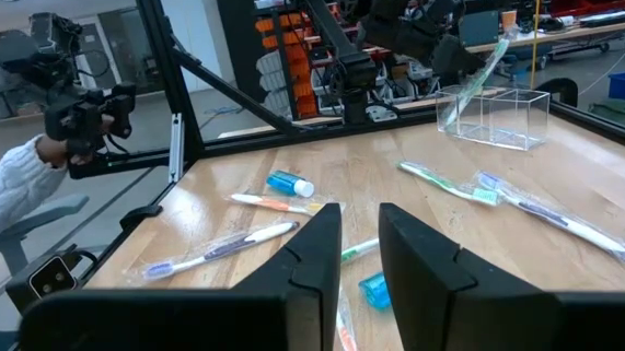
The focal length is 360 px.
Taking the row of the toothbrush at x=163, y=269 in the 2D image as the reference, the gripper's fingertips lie above it.
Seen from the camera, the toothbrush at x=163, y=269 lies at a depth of 398 millimetres.
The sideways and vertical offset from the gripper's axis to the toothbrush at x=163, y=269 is 194 millimetres left and 204 millimetres down.
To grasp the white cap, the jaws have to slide left.
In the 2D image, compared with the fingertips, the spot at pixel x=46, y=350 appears lower.
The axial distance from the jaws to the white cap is 372 millimetres.
